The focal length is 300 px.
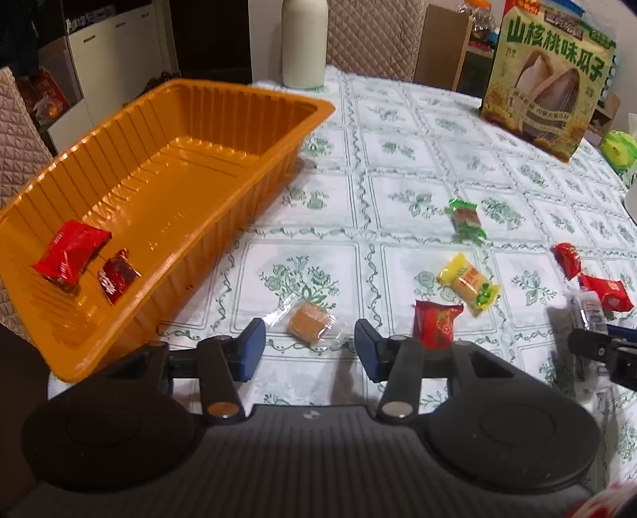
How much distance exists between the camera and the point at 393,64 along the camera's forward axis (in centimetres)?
88.3

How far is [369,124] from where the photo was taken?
0.34 m

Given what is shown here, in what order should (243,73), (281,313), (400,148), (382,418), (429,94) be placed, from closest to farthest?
(382,418) → (281,313) → (400,148) → (429,94) → (243,73)

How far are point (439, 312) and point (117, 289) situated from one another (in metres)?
0.21

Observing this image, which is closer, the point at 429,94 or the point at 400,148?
the point at 400,148

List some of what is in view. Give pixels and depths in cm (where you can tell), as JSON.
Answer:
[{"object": "orange tray", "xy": [223, 132], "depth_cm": 28.6}, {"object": "clear-wrapped brown biscuit", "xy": [311, 323]}]

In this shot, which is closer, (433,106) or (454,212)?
(454,212)

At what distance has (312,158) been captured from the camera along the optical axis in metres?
0.29

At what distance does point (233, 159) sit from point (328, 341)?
20.2cm

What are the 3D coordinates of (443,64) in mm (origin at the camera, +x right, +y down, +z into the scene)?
(454, -645, 797)

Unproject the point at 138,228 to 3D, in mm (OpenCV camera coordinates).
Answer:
(-147, -20, 223)

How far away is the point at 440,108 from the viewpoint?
0.40m

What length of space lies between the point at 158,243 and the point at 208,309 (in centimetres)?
7.5

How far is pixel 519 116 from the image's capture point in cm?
34.7

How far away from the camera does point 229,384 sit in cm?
7.1

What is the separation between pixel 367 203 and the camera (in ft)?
0.82

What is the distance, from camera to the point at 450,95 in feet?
1.46

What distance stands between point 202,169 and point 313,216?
127mm
